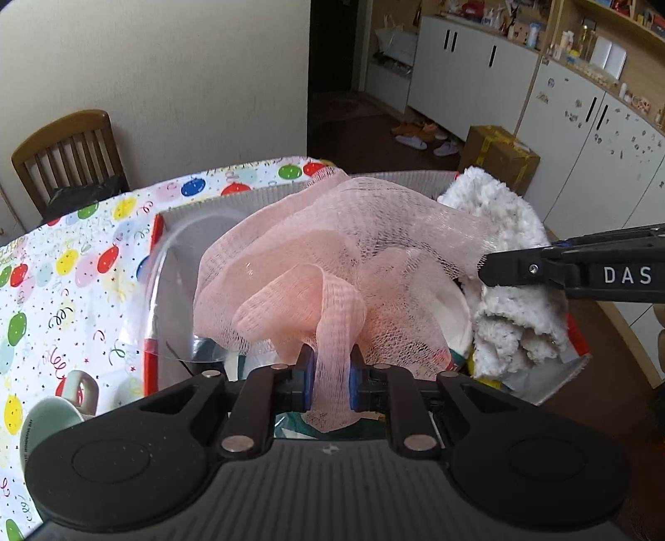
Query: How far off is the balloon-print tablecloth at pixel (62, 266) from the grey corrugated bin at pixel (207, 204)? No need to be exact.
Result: About 28 cm
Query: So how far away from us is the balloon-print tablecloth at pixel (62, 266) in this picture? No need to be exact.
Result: About 31 cm
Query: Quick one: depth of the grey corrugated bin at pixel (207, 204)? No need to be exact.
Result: About 23 cm
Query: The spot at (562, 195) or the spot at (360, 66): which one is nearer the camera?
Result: The spot at (562, 195)
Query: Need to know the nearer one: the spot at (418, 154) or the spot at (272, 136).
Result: The spot at (272, 136)
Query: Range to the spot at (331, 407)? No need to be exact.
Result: About 13 cm
